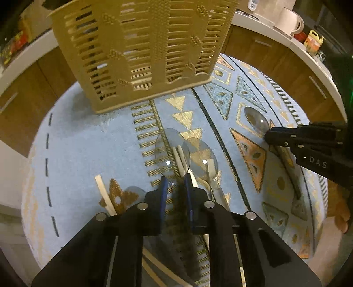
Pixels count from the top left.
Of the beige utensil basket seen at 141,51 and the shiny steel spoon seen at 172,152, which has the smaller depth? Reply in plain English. The nearer to the camera, of the beige utensil basket seen at 141,51 and the shiny steel spoon seen at 172,152, is the beige utensil basket.
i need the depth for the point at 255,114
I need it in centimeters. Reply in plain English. Along the camera's viewing axis, the point at 255,114 is 17.8 centimeters out.
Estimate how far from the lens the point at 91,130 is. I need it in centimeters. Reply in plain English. The point at 91,130 is at a depth of 14.6 centimeters.
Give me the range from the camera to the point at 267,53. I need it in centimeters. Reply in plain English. The point at 267,53 has a depth from the camera of 43.8 centimeters.
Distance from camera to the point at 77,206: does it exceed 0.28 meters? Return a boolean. False
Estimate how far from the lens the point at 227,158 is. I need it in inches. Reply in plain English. From where the picture was taken, the point at 227,158 is about 5.8 inches away.
